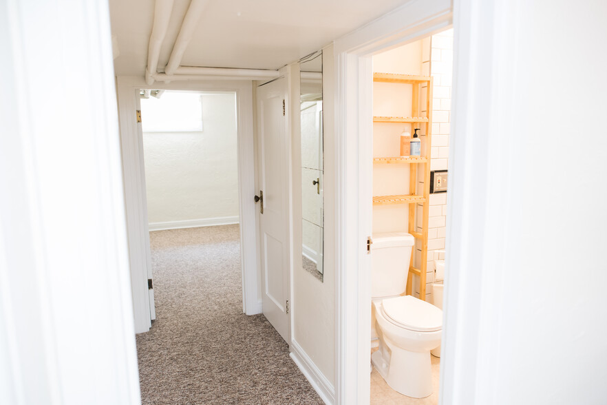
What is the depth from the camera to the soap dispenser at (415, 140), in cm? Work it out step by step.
Opposite edges: (415, 128), (415, 155)
Actual size across the line of sight ≈ 19.4 cm
Size in the image = 155 − 128 = 27 px
Focal length ≈ 410 px
Depth = focal length × actual size ÷ size in the image = 410 × 19.4 ÷ 27 = 294.6 cm
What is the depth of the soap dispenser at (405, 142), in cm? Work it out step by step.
Opposite edges: (405, 129), (405, 156)
Actual size across the line of sight ≈ 19.3 cm
Size in the image = 156 − 129 = 27 px
Depth = focal length × actual size ÷ size in the image = 410 × 19.3 ÷ 27 = 293.1 cm
